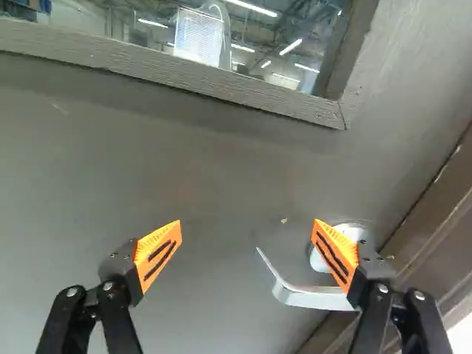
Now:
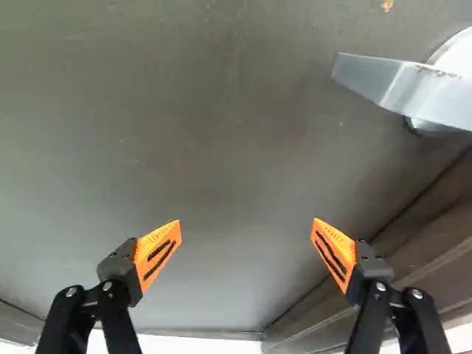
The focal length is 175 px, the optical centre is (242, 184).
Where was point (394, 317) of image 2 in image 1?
on the gripper
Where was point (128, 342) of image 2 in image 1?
on the gripper
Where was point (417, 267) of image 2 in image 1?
[333, 341]
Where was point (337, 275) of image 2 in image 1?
on the gripper
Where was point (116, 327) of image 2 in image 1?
on the gripper
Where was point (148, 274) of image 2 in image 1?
on the gripper
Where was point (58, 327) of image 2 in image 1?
on the gripper
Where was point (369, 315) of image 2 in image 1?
on the gripper
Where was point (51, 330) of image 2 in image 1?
on the gripper
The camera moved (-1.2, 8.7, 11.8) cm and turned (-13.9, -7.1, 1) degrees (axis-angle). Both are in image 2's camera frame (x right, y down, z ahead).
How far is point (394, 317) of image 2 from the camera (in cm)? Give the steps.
In image 1: it moves with the camera, so can't triangulate
Depth by eye ≈ 10.2 cm
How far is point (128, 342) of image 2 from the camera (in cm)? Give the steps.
In image 1: it moves with the camera, so can't triangulate
Depth by eye ≈ 7.7 cm
